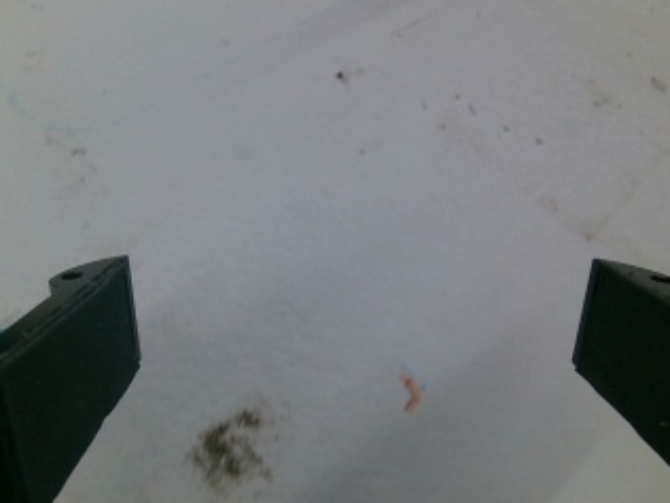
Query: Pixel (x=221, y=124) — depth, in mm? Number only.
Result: 187
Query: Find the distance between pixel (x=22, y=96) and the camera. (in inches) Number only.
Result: 7.3
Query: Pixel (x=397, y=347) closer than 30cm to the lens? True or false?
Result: True
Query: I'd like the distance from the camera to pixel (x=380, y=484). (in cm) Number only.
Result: 13.0
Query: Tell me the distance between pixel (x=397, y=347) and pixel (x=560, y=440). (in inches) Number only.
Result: 2.1
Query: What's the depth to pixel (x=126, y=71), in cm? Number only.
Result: 19.7
